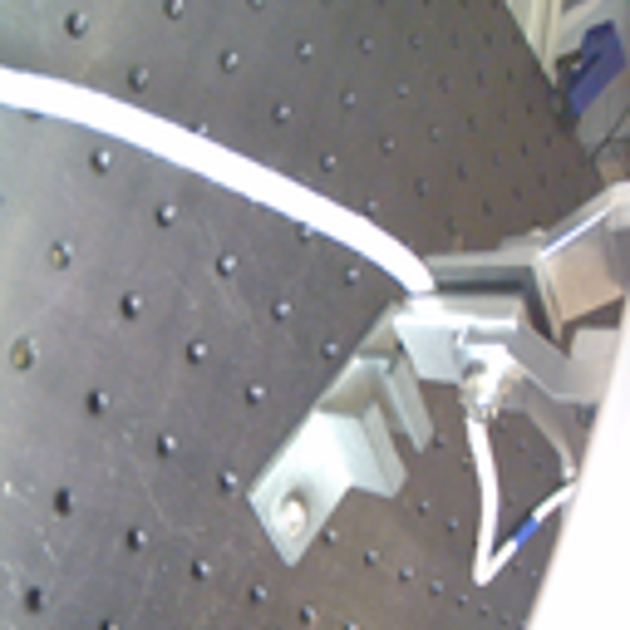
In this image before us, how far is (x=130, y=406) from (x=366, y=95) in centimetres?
13.6

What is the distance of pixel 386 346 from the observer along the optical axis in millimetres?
208

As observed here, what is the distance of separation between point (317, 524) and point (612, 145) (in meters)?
0.916

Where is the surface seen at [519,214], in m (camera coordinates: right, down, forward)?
(0.123, -0.044, 0.286)

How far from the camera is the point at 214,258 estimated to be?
0.558 ft

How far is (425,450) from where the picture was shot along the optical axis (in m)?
0.231

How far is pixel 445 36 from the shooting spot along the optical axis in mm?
250

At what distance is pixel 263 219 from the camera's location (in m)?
0.181

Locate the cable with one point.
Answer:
[223,159]

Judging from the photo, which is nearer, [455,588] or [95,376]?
[95,376]

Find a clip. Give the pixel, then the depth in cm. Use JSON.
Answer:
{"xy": [332, 470], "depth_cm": 19.3}

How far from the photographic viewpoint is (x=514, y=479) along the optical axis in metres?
0.278

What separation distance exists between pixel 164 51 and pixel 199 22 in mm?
17

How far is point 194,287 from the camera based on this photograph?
6.51 inches

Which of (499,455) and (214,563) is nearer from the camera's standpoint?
(214,563)

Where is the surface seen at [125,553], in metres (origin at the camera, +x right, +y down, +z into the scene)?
(-0.058, 0.056, 0.148)

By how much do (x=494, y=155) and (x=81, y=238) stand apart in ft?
0.724

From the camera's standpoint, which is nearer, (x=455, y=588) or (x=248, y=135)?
(x=248, y=135)

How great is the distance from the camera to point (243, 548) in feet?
0.569
